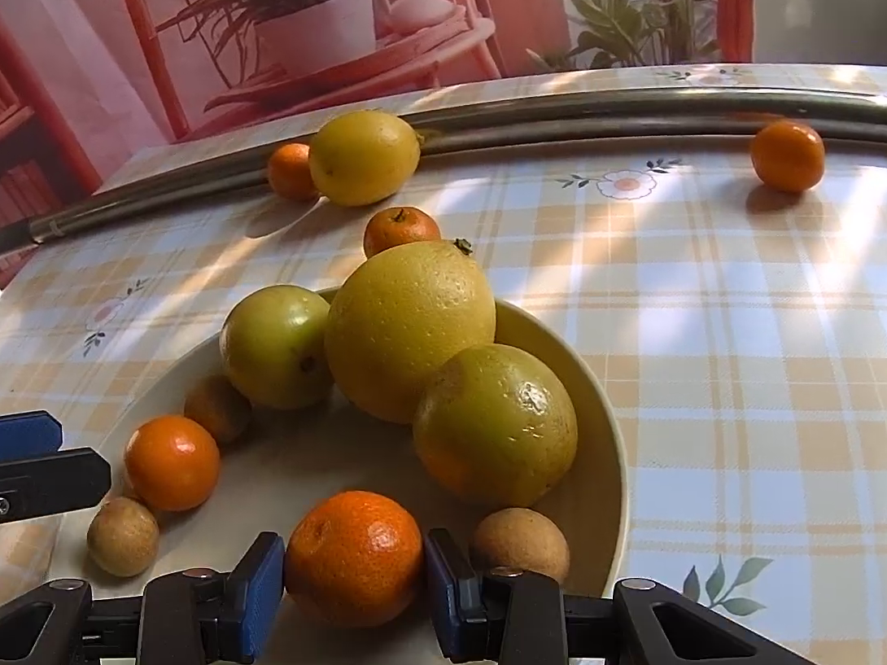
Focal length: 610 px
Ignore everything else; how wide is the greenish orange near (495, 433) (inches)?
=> ~1.8 in
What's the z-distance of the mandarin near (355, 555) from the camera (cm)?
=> ~12.8 cm
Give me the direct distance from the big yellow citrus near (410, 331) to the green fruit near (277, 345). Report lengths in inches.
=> ~2.1 in
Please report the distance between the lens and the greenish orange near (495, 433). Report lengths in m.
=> ~0.156 m
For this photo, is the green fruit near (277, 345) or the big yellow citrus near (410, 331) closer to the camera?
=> The big yellow citrus
